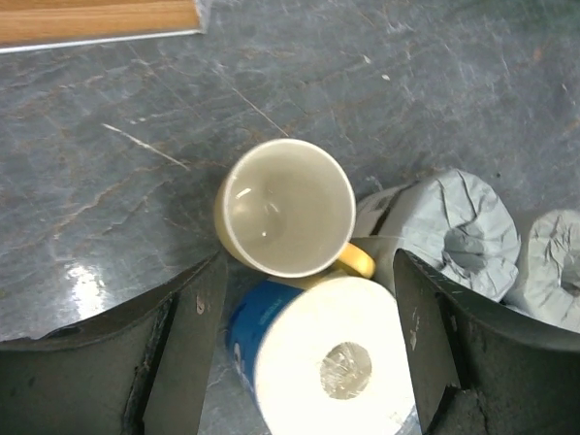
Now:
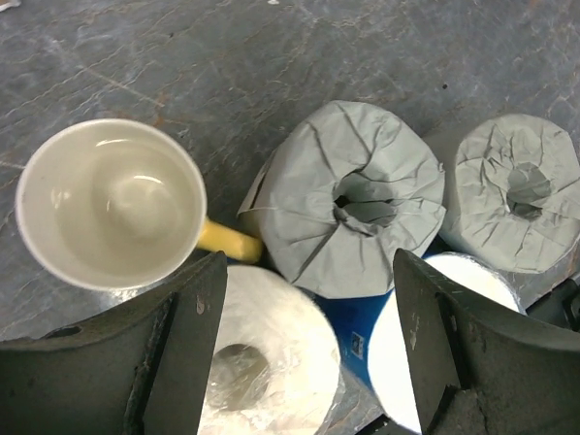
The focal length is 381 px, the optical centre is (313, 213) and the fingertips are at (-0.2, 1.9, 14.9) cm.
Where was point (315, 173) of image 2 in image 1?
[436, 219]
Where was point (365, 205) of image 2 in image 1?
[456, 254]
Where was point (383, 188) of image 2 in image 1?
[477, 244]
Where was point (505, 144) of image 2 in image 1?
[566, 231]
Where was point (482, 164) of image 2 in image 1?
[549, 242]
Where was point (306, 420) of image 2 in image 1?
[391, 417]
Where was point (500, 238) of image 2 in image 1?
[552, 304]
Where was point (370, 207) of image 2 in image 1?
[462, 256]
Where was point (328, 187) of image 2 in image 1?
[443, 232]
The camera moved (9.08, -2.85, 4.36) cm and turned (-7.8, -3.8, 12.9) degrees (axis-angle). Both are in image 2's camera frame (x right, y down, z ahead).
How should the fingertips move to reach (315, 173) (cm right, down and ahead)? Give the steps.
In image 1: (436, 219)
Lens distortion: small
Without the rotation = (436, 219) rotated by (7.8, 3.8, -12.9) degrees = (458, 135)
Shift in x = 458 - 315 = 143 px
Pixels from centre = 458 - 313 = 145 px
Depth = (focal length * move right - pixels from centre * move ahead) / shift = (381 * 9.08 - 145 * 4.36) / 143 = (3459.48 - 632.2) / 143 = 2827.28 / 143 = 19.8 cm
Right of the camera = (x - centre x) * depth / focal length = (315 - 313) * 19.8 / 381 = 0.1 cm
Down from the camera = (y - centre y) * depth / focal length = (173 - 213) * 19.8 / 381 = -2.1 cm
Offset = (right, down, depth) - fingertips = (0.1, -2.1, 19.8) - (-0.2, 1.9, 14.9) = (0.3, -4.0, 4.9) cm
Between the fingers? no
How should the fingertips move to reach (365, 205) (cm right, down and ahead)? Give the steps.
In image 1: (456, 254)
Lens distortion: small
Without the rotation = (456, 254) rotated by (7.8, 3.8, -12.9) degrees = (485, 166)
Shift in x = 485 - 365 = 120 px
Pixels from centre = 485 - 313 = 172 px
Depth = (focal length * move right - pixels from centre * move ahead) / shift = (381 * 9.08 - 172 * 4.36) / 120 = (3459.48 - 749.92) / 120 = 2709.56 / 120 = 22.6 cm
Right of the camera = (x - centre x) * depth / focal length = (365 - 313) * 22.6 / 381 = 3.1 cm
Down from the camera = (y - centre y) * depth / focal length = (205 - 213) * 22.6 / 381 = -0.5 cm
Offset = (right, down, depth) - fingertips = (3.1, -0.5, 22.6) - (-0.2, 1.9, 14.9) = (3.3, -2.4, 7.7) cm
Between the fingers? no
